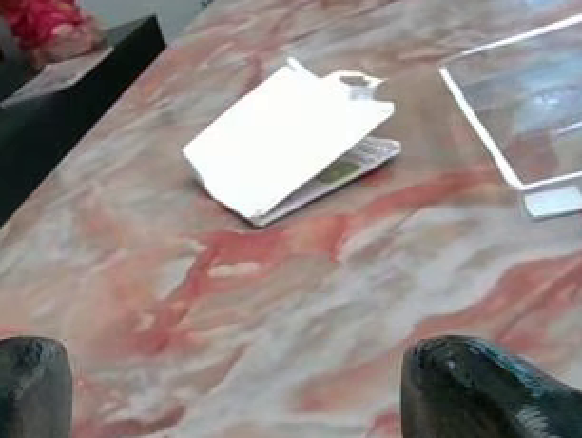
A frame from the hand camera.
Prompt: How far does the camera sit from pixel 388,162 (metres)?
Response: About 0.395 m.

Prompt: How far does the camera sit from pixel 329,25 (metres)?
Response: About 0.694 m.

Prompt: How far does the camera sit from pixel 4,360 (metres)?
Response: About 0.079 m.

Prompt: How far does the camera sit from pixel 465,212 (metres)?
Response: About 0.330 m.

